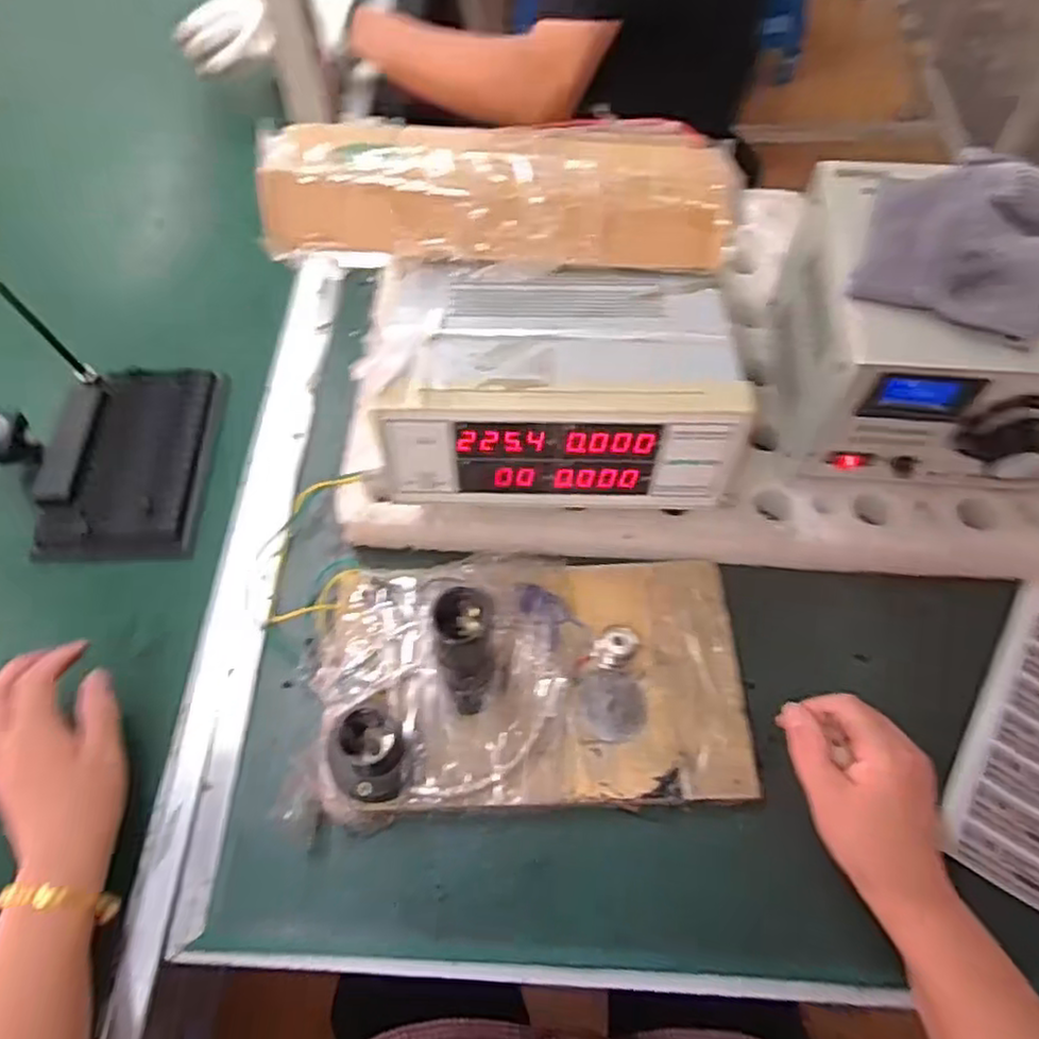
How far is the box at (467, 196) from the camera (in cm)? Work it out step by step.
Opposite edges: (258, 196), (740, 196)
True size ≈ 31.3 cm
Apparent size = 740 − 258 = 482 px
Focal length ≈ 730 px
Distance = focal length × true size ÷ apparent size = 730 × 31.3 ÷ 482 = 47.4 cm
